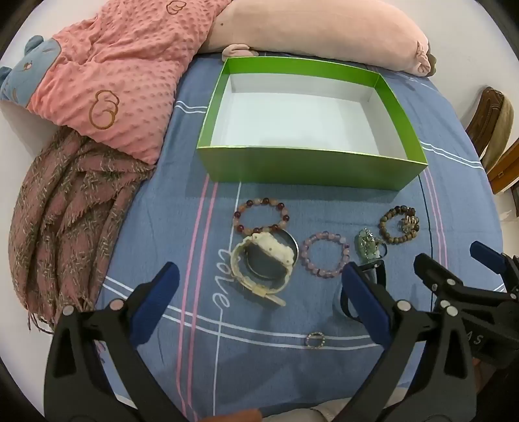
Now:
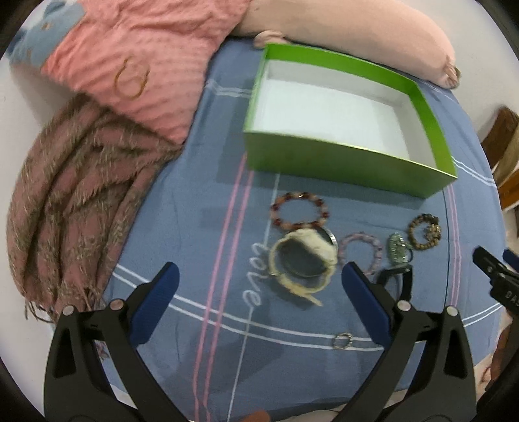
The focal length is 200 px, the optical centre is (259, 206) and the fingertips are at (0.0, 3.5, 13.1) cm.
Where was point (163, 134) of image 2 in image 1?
[137, 157]
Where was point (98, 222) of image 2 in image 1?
[87, 239]
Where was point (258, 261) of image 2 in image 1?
[224, 265]
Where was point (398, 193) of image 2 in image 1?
[367, 189]
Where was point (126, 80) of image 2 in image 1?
[99, 112]
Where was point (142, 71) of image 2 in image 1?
[112, 103]
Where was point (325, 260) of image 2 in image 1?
[281, 261]
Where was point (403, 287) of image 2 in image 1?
[377, 283]
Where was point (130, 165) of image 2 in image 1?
[110, 187]
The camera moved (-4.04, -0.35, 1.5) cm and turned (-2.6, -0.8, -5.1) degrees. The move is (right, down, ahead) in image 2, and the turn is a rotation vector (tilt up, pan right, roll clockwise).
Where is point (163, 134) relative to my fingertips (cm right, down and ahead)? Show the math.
In image 1: (137, 157)
Lens distortion: too large to triangulate
Estimated depth ≈ 22.4 cm
Right of the camera ≈ -12.4 cm
Down from the camera ≈ -9.3 cm
Offset = (right, down, depth) − fingertips = (-12.4, -9.3, 22.4) − (0.0, 3.5, 13.1) = (-12.4, -12.8, 9.3) cm
Between the fingers? no
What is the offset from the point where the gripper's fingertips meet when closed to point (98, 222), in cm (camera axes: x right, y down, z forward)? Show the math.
In image 1: (87, 239)
Lens distortion: too large to triangulate
Estimated depth ≈ 17.7 cm
Right of the camera ≈ -18.8 cm
Down from the camera ≈ 1.8 cm
Offset = (right, down, depth) − fingertips = (-18.8, 1.8, 17.7) − (0.0, 3.5, 13.1) = (-18.8, -1.7, 4.6) cm
Between the fingers? no
